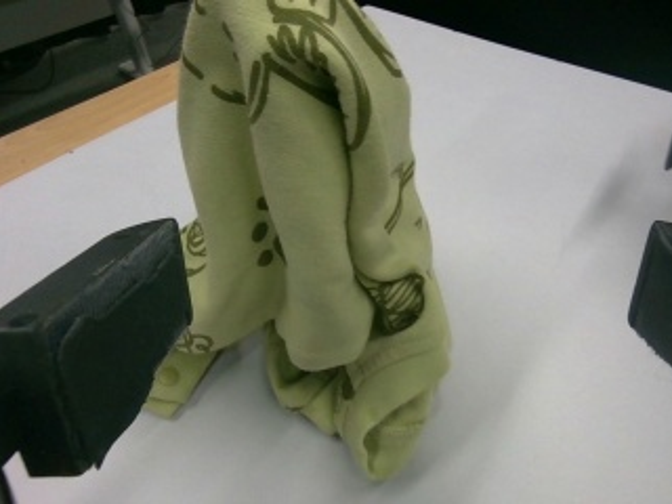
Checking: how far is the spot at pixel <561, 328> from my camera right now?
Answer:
Around 9.9 inches.
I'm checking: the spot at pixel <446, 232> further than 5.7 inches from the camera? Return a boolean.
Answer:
True
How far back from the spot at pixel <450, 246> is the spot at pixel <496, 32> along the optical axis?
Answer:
Depth difference is 10.1 inches.
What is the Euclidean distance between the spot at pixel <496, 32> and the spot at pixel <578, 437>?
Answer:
About 20.1 inches apart.
